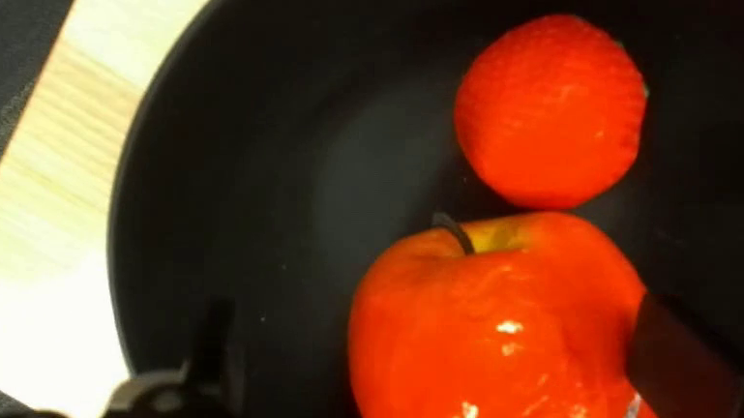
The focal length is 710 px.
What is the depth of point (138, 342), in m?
0.173
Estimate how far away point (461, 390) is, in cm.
15.6
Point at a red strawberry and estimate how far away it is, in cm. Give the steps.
Position in the image: (549, 109)
Edges: (498, 40), (606, 187)
Apparent span = √((606 - 498)² + (187 - 40)²) = 182 px
True span ≈ 4.4 cm
Depth = focal length · true span / apparent span = 710 · 4.4 / 182 = 17.2 cm
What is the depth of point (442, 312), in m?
0.160
